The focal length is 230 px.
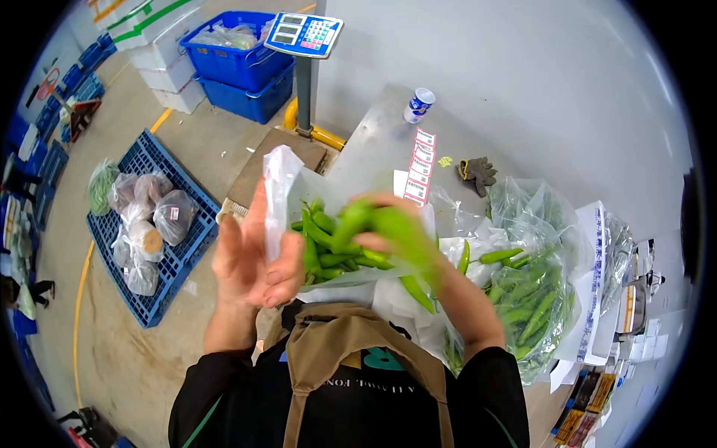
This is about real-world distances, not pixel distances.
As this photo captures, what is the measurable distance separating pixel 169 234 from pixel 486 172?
153.6 centimetres

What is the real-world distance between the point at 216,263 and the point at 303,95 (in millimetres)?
804

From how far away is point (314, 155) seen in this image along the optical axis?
3.324ft

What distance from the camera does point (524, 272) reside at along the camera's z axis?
0.470m

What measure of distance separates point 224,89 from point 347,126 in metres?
0.895

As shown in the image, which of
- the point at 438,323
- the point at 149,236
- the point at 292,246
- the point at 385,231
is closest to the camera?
the point at 292,246

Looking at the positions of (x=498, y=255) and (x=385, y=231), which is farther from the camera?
(x=498, y=255)

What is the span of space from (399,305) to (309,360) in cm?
37.7

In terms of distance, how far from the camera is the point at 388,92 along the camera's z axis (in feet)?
2.364

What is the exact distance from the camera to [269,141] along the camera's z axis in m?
0.951

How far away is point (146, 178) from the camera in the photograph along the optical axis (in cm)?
89.1

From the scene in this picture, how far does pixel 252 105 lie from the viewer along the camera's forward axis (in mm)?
1266

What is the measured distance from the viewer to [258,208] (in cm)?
19.1

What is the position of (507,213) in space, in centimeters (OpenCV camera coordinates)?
(51.6, -4.4, 61.8)

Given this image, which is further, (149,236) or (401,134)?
(149,236)

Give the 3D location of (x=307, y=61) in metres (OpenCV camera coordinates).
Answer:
(-0.141, -0.562, 0.624)

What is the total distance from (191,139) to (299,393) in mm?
1869

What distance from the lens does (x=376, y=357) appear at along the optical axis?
0.251 metres

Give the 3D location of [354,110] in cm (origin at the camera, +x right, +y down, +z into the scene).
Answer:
(2.7, -62.8, 113.3)

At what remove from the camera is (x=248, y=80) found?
3.377 ft

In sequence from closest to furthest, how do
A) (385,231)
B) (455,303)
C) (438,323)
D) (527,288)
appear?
(385,231) → (455,303) → (527,288) → (438,323)

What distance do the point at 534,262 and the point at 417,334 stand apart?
1.233ft
